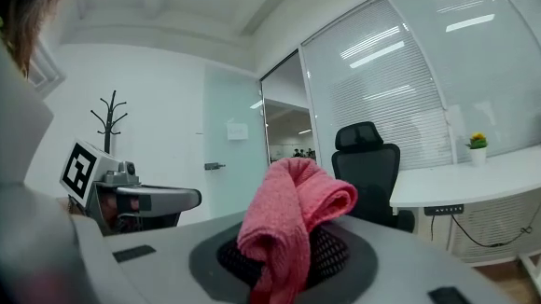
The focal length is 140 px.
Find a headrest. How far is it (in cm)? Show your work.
Pixel: (360, 136)
Opposite edges: (355, 123), (360, 151)
Size in pixels = √((360 − 355)² + (151 − 123)²) = 28 px
True size ≈ 20.8 cm
Depth = focal length × true size ÷ size in pixels = 140 × 20.8 ÷ 28 = 104.0 cm
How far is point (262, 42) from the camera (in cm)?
212.1
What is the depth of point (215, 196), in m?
1.44
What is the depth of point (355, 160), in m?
1.02
